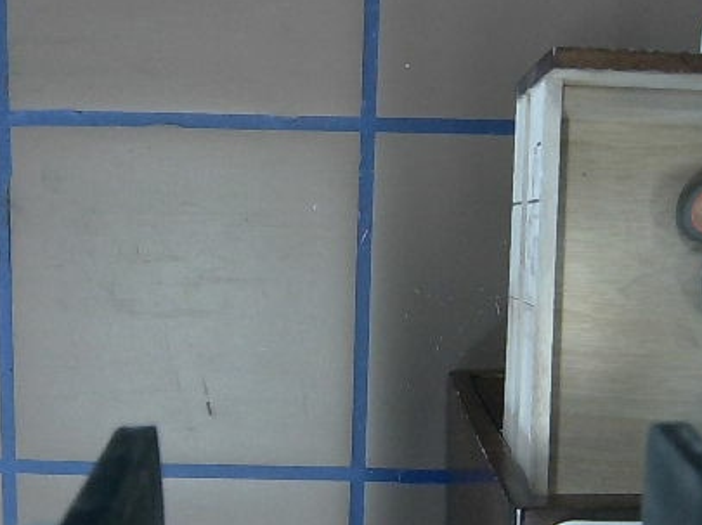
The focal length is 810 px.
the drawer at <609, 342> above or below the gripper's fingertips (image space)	above
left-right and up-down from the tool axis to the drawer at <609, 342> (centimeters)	12 to the right and 7 down
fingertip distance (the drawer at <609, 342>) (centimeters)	28
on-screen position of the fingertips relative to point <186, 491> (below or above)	above
